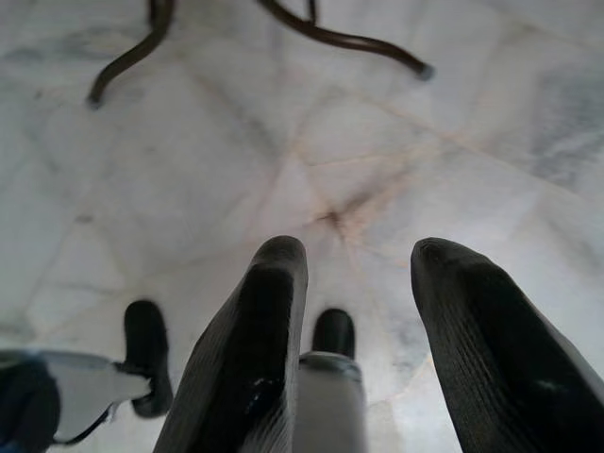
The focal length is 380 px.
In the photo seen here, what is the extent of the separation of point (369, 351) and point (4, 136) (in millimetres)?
890

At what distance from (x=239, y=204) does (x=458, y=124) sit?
413 millimetres

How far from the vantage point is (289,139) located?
2.273ft

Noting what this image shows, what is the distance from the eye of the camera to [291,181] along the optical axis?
0.68 metres

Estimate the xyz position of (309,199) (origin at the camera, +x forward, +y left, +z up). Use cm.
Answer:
(67.1, -1.3, 4.5)

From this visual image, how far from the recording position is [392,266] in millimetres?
643

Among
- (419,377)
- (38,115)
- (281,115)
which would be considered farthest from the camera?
(38,115)

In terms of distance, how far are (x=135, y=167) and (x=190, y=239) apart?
0.21 m

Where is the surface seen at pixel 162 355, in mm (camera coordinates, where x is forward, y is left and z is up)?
(636, 233, -218)

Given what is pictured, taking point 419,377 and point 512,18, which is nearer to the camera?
point 419,377

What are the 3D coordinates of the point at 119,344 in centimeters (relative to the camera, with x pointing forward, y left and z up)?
(66.6, 32.1, -21.0)

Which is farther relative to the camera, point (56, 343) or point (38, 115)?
point (38, 115)

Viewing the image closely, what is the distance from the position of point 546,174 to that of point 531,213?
0.07 m

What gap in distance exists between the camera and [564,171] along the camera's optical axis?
0.64 metres

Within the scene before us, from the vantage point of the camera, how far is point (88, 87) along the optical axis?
32.78 inches

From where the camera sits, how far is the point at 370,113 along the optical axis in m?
0.68

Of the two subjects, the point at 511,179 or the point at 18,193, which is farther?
the point at 18,193

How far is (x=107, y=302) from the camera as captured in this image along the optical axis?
67.7 cm

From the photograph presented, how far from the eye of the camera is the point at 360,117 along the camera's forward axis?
680mm

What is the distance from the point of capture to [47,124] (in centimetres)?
82.6

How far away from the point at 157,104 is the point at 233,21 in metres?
0.24

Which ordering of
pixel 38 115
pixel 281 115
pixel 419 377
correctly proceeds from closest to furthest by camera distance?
1. pixel 419 377
2. pixel 281 115
3. pixel 38 115

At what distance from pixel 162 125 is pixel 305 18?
14.19 inches
